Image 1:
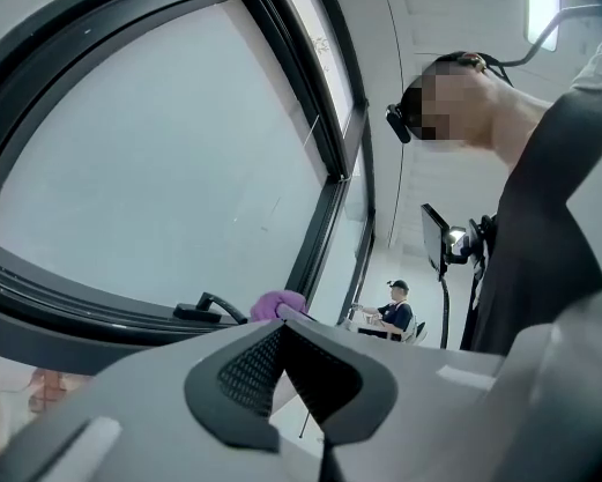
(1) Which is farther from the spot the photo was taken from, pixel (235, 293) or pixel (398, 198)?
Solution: Pixel (398, 198).
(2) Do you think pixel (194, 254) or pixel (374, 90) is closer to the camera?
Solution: Pixel (194, 254).
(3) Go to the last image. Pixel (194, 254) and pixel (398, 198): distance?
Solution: Approximately 2.540 metres.
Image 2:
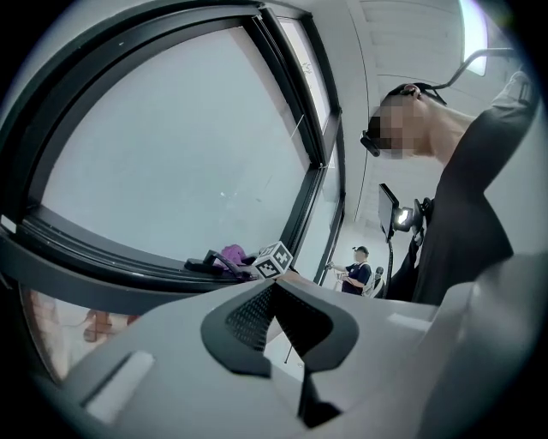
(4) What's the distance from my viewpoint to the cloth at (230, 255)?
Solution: Approximately 0.420 metres.
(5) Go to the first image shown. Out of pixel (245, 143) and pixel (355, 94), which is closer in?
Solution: Pixel (245, 143).
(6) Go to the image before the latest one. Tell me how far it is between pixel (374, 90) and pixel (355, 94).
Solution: Approximately 0.163 metres.
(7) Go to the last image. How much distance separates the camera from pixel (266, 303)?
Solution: Approximately 0.090 metres.
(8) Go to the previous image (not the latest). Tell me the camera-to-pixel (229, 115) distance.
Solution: Approximately 0.324 metres.
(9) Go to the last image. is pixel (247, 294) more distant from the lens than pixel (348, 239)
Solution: Nope.
